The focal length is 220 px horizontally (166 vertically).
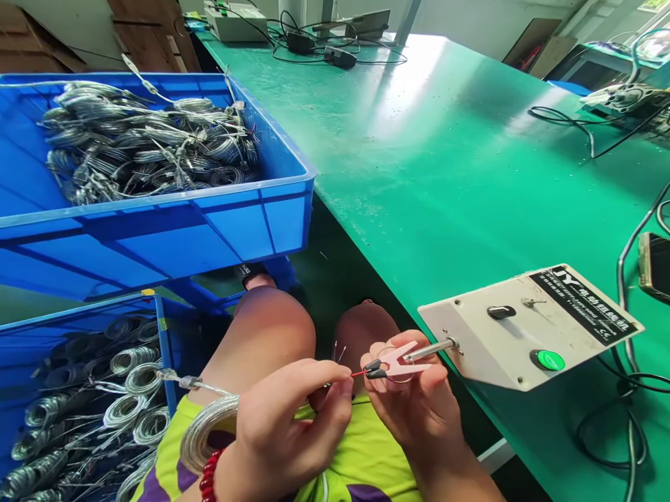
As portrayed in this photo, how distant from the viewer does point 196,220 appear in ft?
0.83

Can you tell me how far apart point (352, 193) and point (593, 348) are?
0.33 m

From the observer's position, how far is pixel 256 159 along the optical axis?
1.670ft

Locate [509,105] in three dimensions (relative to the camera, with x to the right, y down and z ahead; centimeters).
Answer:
(51.0, -56.5, 67.1)

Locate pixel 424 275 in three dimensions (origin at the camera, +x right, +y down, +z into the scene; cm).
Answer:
(10.7, 3.9, 26.9)

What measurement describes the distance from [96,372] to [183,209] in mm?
1019

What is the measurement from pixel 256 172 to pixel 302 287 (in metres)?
0.65

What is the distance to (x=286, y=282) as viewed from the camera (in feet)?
2.74

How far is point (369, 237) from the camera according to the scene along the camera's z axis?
0.29 metres

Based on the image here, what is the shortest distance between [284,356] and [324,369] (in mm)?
132

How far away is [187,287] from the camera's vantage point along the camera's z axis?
0.66 m

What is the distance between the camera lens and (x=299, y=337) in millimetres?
280

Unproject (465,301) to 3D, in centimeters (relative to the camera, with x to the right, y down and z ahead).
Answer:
(11.2, 5.7, 19.6)

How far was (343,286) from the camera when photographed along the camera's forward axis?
104.6cm

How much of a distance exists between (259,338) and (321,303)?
0.74 metres

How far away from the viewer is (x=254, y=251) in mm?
417

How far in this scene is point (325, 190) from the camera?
34.0cm
